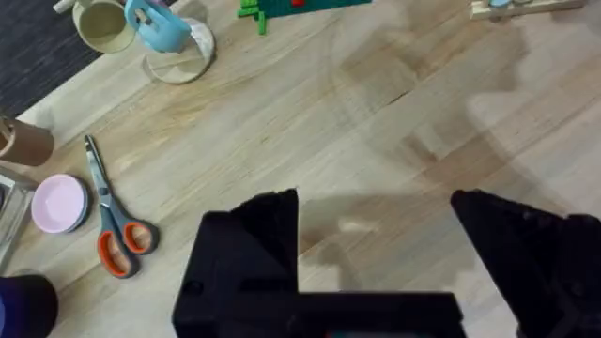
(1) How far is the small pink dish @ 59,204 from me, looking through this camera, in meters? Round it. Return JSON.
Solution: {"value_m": 0.47}
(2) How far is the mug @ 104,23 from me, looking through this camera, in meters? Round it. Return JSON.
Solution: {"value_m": 0.37}
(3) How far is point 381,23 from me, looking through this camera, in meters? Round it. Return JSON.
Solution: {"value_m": 0.44}
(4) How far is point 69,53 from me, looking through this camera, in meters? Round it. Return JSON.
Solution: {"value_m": 1.57}
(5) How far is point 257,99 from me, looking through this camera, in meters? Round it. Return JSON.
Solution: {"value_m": 0.46}
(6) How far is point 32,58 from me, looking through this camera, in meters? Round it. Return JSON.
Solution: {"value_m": 1.61}
